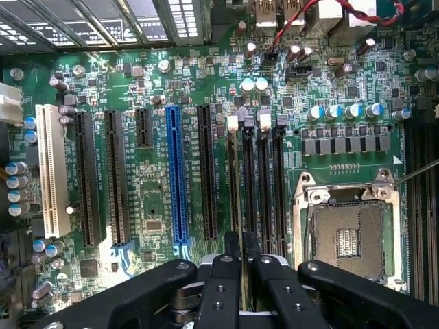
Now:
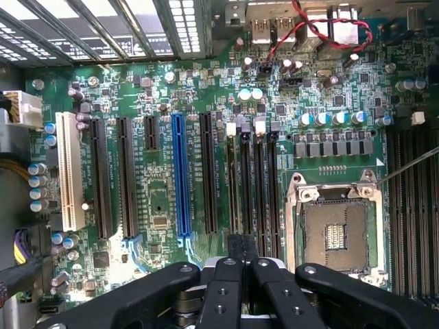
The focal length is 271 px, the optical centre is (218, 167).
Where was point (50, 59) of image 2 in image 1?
[29, 44]
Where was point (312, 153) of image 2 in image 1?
[322, 150]
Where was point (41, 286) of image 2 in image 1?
[20, 299]
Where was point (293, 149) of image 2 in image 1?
[301, 146]
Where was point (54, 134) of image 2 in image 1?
[34, 129]
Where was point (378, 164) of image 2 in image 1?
[395, 162]
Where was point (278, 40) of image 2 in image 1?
[285, 22]
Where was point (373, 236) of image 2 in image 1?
[389, 241]
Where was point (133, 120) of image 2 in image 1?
[123, 113]
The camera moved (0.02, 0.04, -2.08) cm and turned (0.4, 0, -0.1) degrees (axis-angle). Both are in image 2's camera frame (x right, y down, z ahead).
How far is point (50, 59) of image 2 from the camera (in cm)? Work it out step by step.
In image 1: (29, 44)
Lens distortion: small
Without the rotation = (29, 44) rotated by (-0.4, 0, 0.1) degrees = (30, 46)
Parallax in x = 30 - 50 = -20 px
Pixels from centre = 30 - 218 = -188 px
Depth = (focal length · move right - pixels from centre · move ahead) / parallax = (271 · 0.02 - (-188) · (-2.08)) / (-20) = (5.42 - 391.04) / (-20) = -385.62 / (-20) = 19.3 cm
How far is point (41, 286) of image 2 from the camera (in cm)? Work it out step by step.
In image 1: (20, 299)
Lens distortion: small
Without the rotation = (20, 299) rotated by (-0.4, 0, 0.1) degrees = (19, 301)
Parallax in x = 19 - 41 = -22 px
Pixels from centre = 19 - 218 = -199 px
Depth = (focal length · move right - pixels from centre · move ahead) / parallax = (271 · 0.02 - (-199) · (-2.08)) / (-22) = (5.42 - 413.92) / (-22) = -408.5 / (-22) = 18.6 cm
